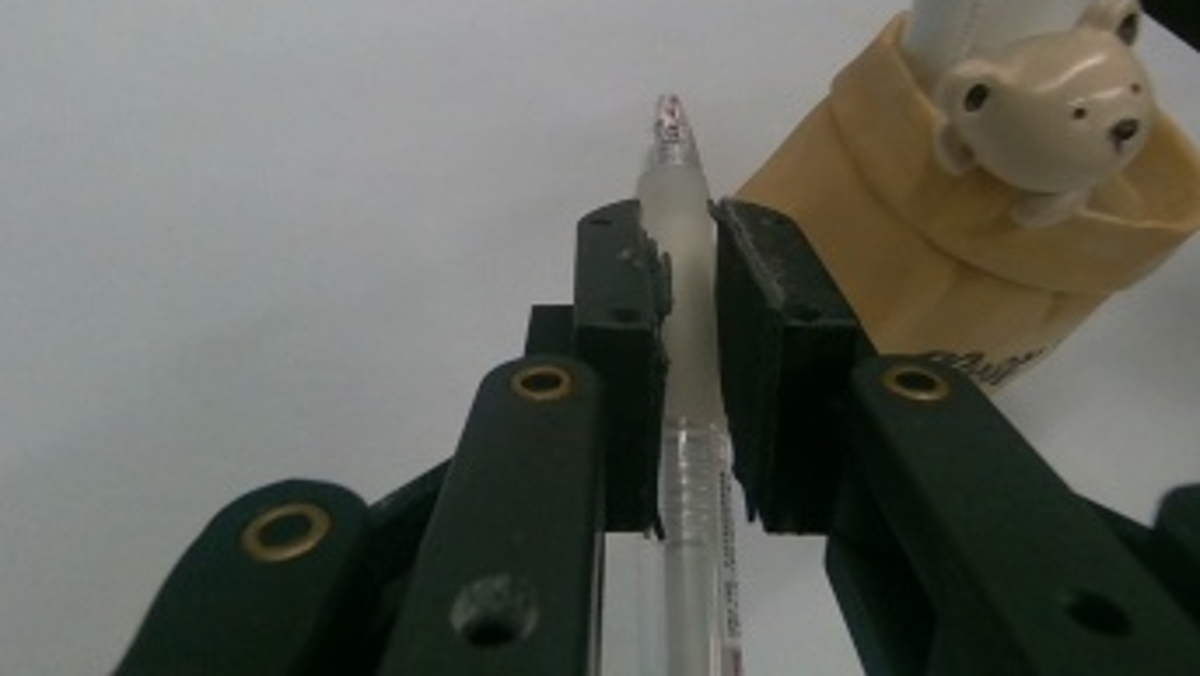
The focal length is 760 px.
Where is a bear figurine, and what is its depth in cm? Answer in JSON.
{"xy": [1047, 106], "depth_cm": 11.5}
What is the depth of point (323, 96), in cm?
20.8
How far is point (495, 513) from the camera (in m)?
0.057
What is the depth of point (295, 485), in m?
0.063
